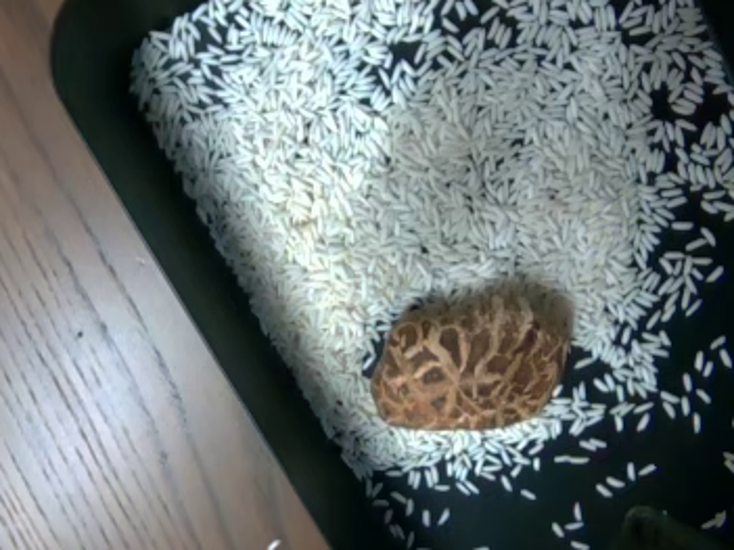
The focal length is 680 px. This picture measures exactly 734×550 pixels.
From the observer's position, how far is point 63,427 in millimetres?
235

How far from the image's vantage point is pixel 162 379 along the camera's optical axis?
0.234 m

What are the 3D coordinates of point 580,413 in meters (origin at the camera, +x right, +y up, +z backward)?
(0.072, -0.048, -0.239)

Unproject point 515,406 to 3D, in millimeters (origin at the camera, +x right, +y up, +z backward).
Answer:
(46, -41, -216)

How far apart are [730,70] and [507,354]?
0.111 meters

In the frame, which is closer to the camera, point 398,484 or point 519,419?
point 519,419

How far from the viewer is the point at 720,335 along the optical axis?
0.777ft

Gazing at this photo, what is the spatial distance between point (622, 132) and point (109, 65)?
0.538 ft

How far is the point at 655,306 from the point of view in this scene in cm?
23.4

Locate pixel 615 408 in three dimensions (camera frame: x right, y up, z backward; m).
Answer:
(0.084, -0.046, -0.239)

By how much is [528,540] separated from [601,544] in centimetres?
2.6

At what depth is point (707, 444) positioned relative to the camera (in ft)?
0.796

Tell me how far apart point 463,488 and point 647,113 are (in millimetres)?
137

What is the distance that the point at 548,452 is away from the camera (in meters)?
0.241

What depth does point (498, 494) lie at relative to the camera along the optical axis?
24.3 cm

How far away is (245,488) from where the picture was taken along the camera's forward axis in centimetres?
24.2

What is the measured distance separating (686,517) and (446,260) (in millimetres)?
126

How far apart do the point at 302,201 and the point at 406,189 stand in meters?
0.034

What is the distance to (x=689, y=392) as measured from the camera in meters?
0.239
